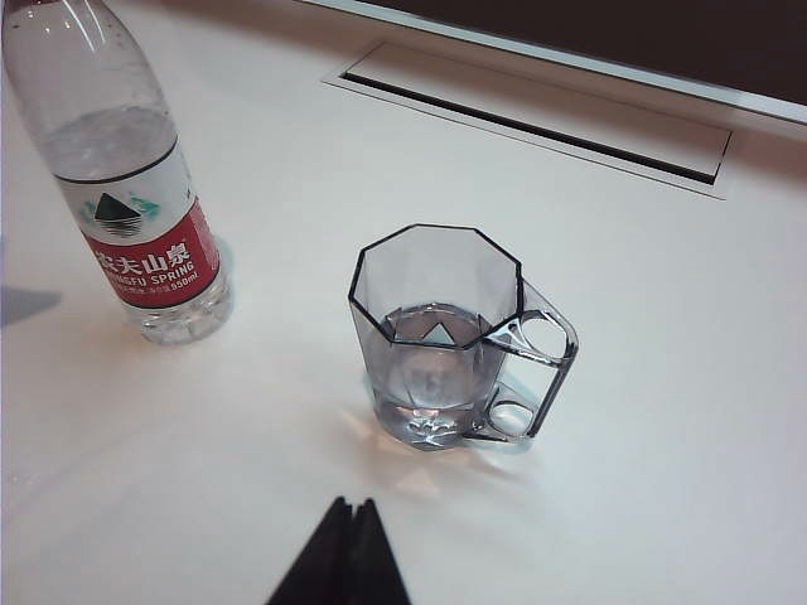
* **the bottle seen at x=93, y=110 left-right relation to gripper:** left
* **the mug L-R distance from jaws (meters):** right 0.022
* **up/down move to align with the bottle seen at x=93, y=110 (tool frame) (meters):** up 0.022
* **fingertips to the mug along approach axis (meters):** 0.204
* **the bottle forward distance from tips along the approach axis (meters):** 0.191
